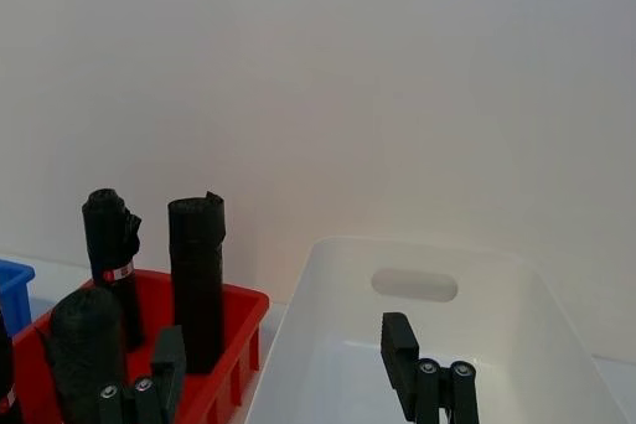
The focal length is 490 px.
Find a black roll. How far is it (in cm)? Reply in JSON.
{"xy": [195, 217], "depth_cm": 40.1}
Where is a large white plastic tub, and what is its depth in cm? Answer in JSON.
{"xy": [481, 310], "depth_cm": 45.1}
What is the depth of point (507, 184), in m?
0.455
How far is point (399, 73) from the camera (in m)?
0.454
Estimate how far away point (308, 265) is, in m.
0.421
